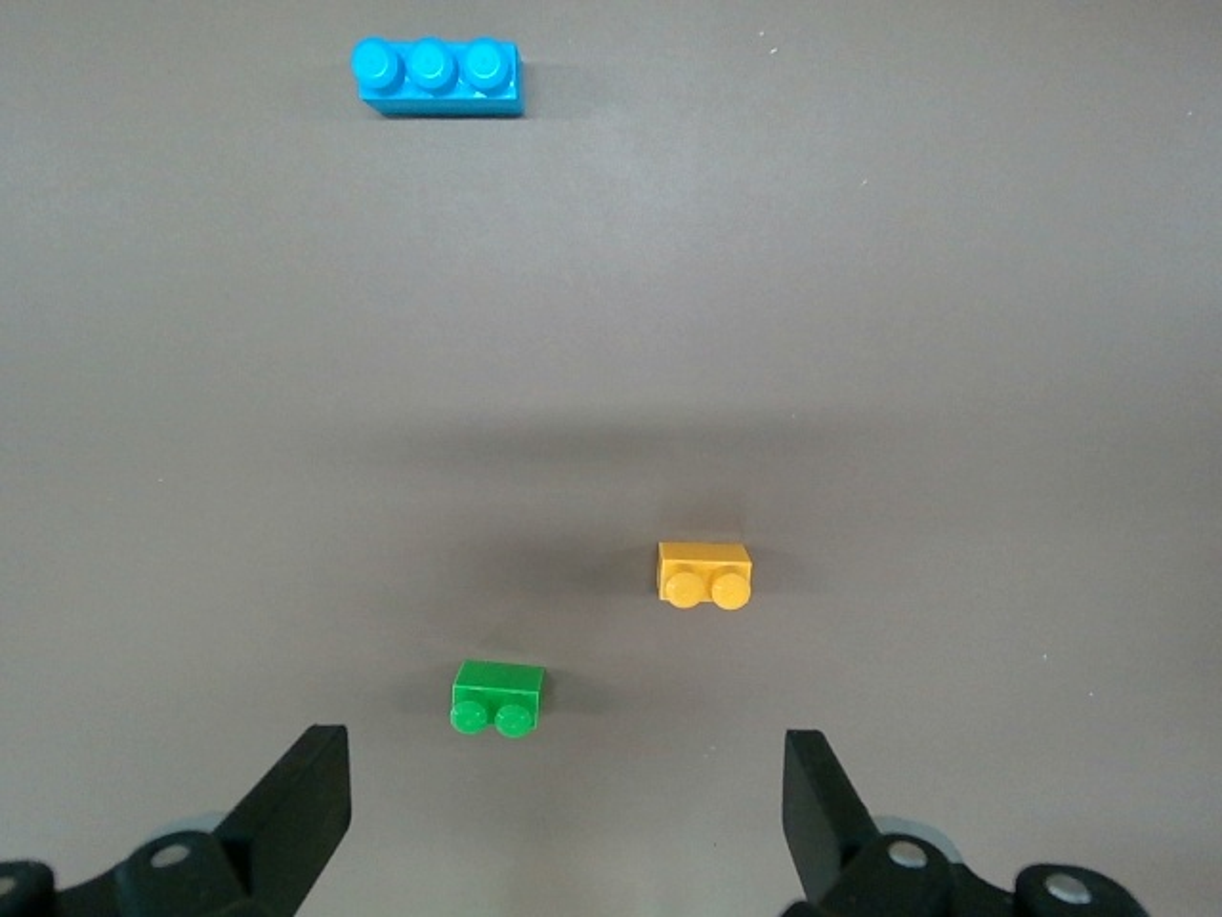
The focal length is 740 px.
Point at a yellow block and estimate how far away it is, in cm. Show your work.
Position in the image: (705, 577)
Edge pixels: (656, 573), (750, 577)
Span in pixels = sqrt((750 - 656)**2 + (577 - 573)**2) = 94 px
Physical span ~ 6.4 cm
Depth = focal length * physical span / span in pixels = 740 * 6.4 / 94 = 50.4 cm
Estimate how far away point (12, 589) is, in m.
0.552
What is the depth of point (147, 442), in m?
0.526
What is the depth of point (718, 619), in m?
0.562
